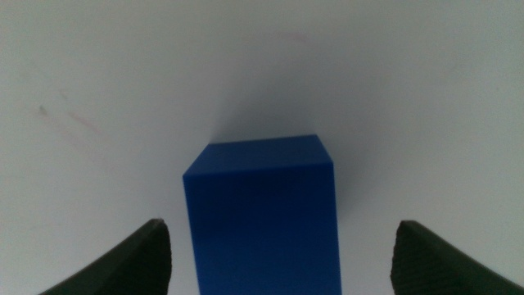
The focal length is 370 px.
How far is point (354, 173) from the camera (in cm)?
17.2
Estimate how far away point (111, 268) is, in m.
0.084
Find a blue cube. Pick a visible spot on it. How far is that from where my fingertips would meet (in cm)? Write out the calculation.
Where the fingertips would meet: at (282, 245), depth: about 11.9 cm
Blue cube: at (259, 183), depth: about 12.6 cm
Forward = object depth - fingertip depth = 12.6 - 11.9 = 0.7 cm
Right of the fingertips: about -0.8 cm
Down from the fingertips: about -1.9 cm
Straight-line distance = sqrt(forward^2 + right^2 + down^2) = sqrt(0.7^2 + (-0.8)^2 + (-1.9)^2) = 2.2 cm
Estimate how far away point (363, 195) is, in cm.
17.5
